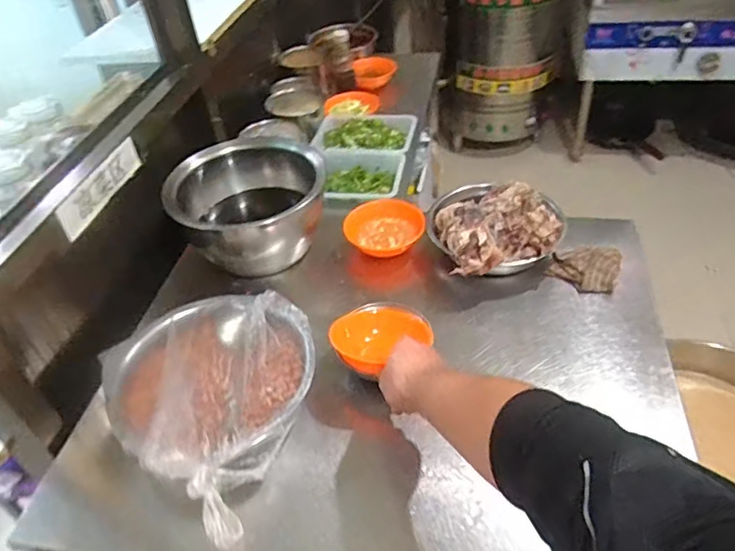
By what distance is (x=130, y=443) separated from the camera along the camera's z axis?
0.730 m

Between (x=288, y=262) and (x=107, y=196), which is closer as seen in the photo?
(x=107, y=196)

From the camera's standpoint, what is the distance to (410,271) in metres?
1.089

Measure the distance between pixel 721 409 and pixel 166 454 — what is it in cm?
118.6

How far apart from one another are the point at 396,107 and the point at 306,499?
1410 mm

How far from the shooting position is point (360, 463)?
77.7cm

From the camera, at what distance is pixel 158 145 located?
1.075m

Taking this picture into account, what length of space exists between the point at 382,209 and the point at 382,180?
211mm

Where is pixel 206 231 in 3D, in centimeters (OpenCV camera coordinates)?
(-28.6, -7.9, 102.3)

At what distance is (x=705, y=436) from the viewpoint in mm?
1257

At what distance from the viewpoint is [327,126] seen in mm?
1494

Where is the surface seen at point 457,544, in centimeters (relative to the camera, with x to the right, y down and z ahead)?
(10.8, 32.2, 68.8)

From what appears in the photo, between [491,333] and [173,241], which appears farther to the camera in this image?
[173,241]

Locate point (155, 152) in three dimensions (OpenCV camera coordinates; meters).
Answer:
(-0.393, -0.229, 1.068)

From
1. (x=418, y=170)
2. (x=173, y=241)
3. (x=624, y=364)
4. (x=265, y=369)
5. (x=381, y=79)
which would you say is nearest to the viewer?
(x=265, y=369)

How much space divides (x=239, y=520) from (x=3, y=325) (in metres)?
0.429

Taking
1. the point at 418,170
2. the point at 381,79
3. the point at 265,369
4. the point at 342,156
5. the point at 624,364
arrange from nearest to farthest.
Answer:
the point at 265,369, the point at 624,364, the point at 342,156, the point at 418,170, the point at 381,79

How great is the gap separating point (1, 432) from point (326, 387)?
0.476 meters

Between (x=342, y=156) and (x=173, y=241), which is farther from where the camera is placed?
(x=342, y=156)

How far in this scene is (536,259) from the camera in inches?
38.26

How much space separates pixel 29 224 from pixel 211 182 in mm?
349

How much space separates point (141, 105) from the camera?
3.304ft

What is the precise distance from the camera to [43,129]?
3.790ft
